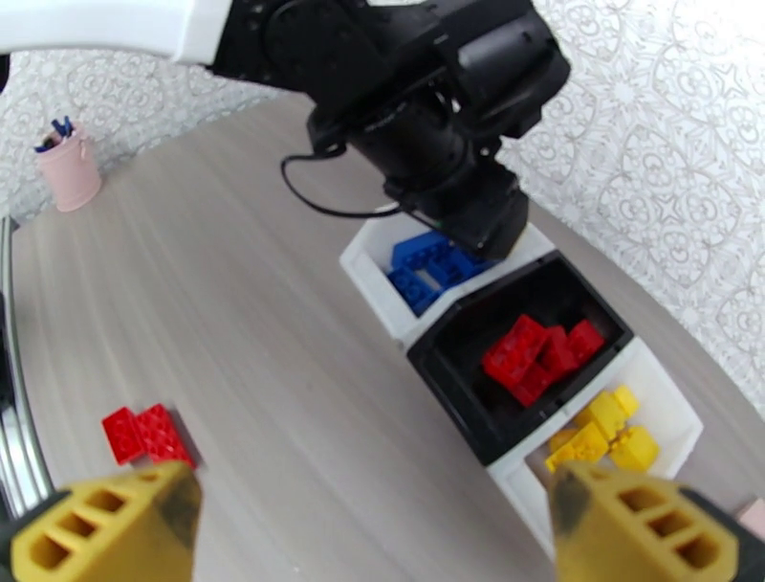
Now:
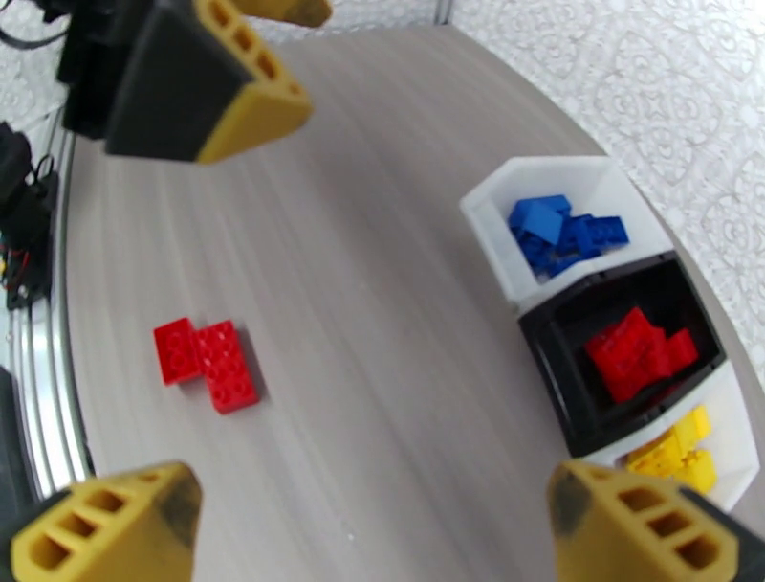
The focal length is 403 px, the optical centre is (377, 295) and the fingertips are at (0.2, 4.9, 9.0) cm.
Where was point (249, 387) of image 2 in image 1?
[184, 456]
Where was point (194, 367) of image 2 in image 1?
[138, 446]
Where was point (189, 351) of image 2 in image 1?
[132, 434]
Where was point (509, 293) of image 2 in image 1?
[392, 332]
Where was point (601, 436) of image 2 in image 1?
[504, 440]
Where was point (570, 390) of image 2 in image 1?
[464, 406]
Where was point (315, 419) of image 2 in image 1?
[245, 476]
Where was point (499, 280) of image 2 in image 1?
[383, 324]
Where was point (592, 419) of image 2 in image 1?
[491, 427]
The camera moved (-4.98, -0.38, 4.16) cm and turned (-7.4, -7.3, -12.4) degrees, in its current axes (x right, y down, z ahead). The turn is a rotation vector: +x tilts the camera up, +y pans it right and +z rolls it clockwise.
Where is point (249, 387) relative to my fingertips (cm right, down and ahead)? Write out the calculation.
In image 1: (184, 456)
Lens distortion: too large to triangulate
Depth ≈ 26.1 cm
Right of the camera ≈ -8.8 cm
Down from the camera ≈ 6.3 cm
Offset = (right, down, depth) - fingertips = (-8.8, 6.3, 26.1) - (0.2, 4.9, 9.0) = (-9.0, 1.4, 17.1) cm
Between the fingers? no
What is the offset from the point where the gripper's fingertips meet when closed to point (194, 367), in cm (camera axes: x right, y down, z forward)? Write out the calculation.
In image 1: (138, 446)
Lens distortion: too large to triangulate
Depth ≈ 26.5 cm
Right of the camera ≈ -13.3 cm
Down from the camera ≈ 5.2 cm
Offset = (right, down, depth) - fingertips = (-13.3, 5.2, 26.5) - (0.2, 4.9, 9.0) = (-13.5, 0.3, 17.5) cm
Between the fingers? no
